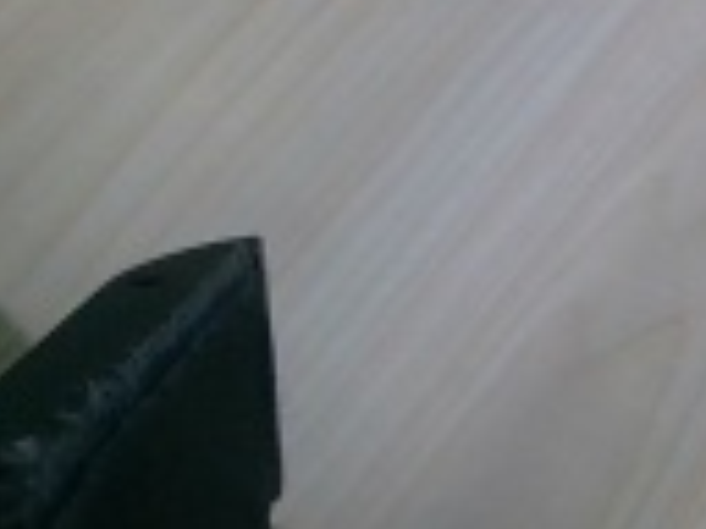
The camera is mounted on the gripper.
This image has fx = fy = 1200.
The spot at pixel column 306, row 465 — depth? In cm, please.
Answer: 26.8 cm
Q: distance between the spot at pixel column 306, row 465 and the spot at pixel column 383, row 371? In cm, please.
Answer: 2.6 cm
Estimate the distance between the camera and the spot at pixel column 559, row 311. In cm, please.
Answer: 27.0 cm
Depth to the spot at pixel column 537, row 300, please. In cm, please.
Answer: 27.2 cm
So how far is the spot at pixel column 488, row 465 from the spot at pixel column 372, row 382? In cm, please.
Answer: 3.2 cm
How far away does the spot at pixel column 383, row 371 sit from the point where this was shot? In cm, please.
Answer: 27.3 cm
